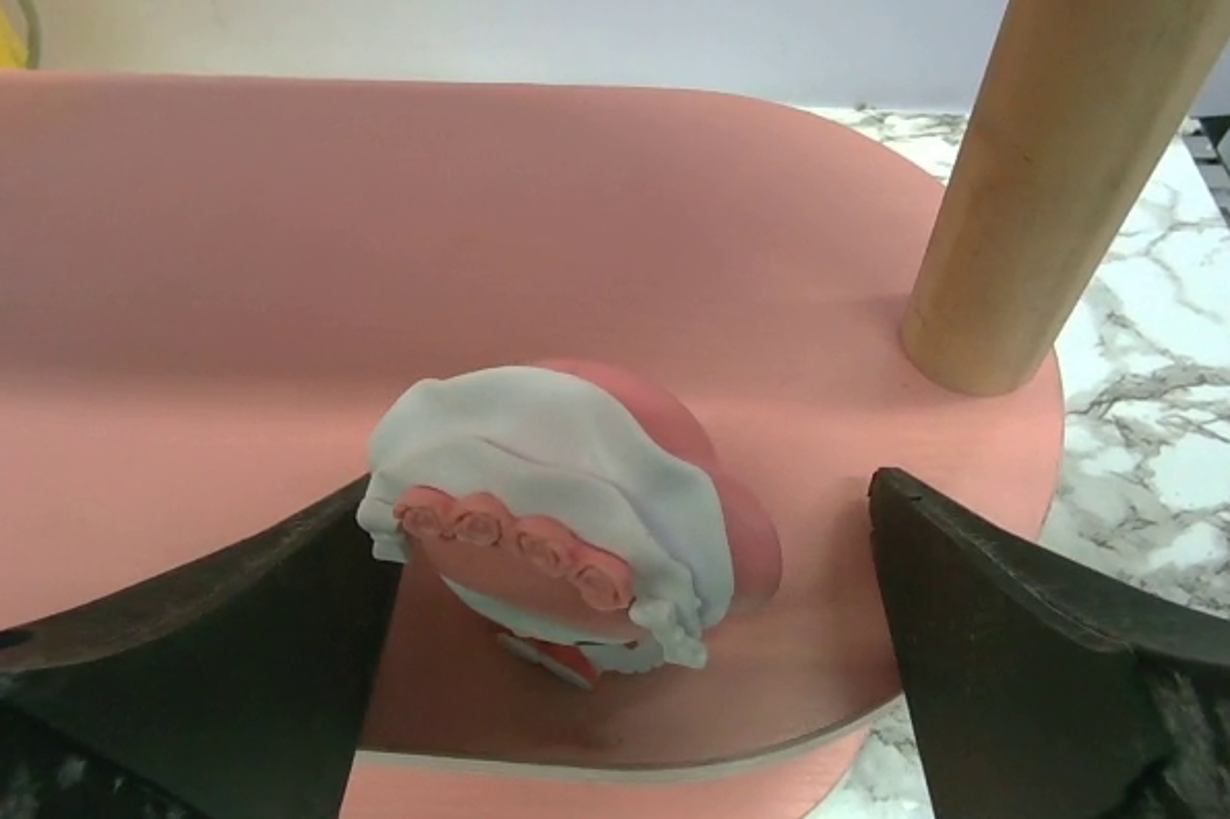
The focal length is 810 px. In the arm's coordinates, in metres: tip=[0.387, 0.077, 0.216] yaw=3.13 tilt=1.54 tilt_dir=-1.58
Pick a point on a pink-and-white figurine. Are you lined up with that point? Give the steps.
Pink-and-white figurine: at (563, 536)
Going straight down, the gripper lands at: (635, 509)
Gap right in the image ≈ -0.006 m
Gap up in the image ≈ -0.032 m
Image right, in the arm's axes = (cos(yaw), sin(yaw)) = (cos(3.13), sin(3.13)) = (-1.000, 0.012)
Image up, in the arm's axes = (-sin(yaw), cos(yaw)) = (-0.012, -1.000)
Move = gap right × image right + gap up × image up = -0.006 × (-1.000, 0.012) + (-0.032) × (-0.012, -1.000) = (0.006, 0.032) m
Goal = tip + move = (0.387, 0.077) + (0.006, 0.032) = (0.393, 0.109) m
Distance to move = √(0.006² + 0.032²) = 0.033 m
Lined up (within 0.02 m)? 0.033 ≥ 0.02, so no
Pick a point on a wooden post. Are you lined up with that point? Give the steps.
Wooden post: at (1044, 133)
Going straight down, the gripper lands at: (635, 509)
Gap right in the image ≈ 0.064 m
Gap up in the image ≈ 0.029 m
Image right, in the arm's axes = (cos(yaw), sin(yaw)) = (cos(3.13), sin(3.13)) = (-1.000, 0.012)
Image up, in the arm's axes = (-sin(yaw), cos(yaw)) = (-0.012, -1.000)
Move = gap right × image right + gap up × image up = 0.064 × (-1.000, 0.012) + 0.029 × (-0.012, -1.000) = (-0.064, -0.028) m
Goal = tip + move = (0.387, 0.077) + (-0.064, -0.028) = (0.323, 0.049) m
Distance to move = √((-0.064)² + (-0.028)²) = 0.070 m
Lined up (within 0.02 m)? 0.070 ≥ 0.02, so no
